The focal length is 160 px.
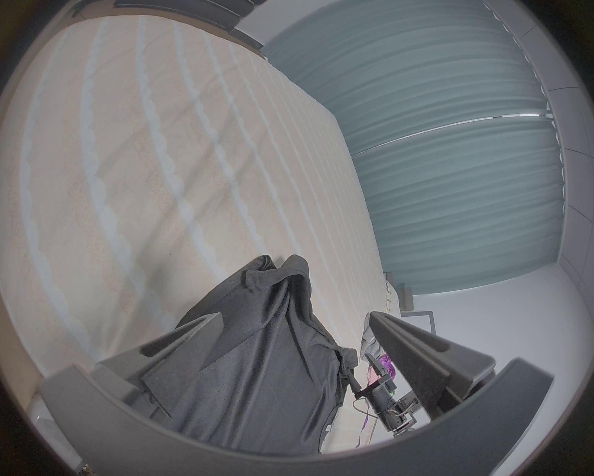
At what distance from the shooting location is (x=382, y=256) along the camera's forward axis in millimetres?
1611

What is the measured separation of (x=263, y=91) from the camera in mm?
306

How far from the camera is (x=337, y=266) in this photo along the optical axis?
448 millimetres

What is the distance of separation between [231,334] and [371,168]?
1562 millimetres

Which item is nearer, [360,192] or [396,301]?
[360,192]

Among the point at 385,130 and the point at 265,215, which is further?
the point at 385,130

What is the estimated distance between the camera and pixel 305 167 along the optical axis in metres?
0.40

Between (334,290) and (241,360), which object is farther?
(334,290)

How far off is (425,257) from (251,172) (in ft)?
6.05

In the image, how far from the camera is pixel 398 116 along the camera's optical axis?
99.5cm

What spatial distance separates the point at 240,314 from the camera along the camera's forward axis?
0.586 feet

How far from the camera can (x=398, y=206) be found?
1.33 metres

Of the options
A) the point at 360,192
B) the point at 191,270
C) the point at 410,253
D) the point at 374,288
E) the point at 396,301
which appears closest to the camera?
the point at 191,270

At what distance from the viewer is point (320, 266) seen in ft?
1.21

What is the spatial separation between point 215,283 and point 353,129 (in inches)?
62.54

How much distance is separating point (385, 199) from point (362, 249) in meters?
0.90

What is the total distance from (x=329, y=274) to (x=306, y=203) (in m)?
0.18

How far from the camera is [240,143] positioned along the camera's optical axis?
22.6cm

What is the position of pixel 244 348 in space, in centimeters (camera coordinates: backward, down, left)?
(-17.1, 13.8, 6.5)

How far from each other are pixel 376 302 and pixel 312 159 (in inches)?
35.00

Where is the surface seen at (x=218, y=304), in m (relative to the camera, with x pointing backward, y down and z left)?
(-0.158, 0.073, 0.085)

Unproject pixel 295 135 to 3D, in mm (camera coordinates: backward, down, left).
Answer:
(-394, -280, 2)

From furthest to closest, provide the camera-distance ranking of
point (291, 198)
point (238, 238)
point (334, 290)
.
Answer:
point (334, 290)
point (291, 198)
point (238, 238)
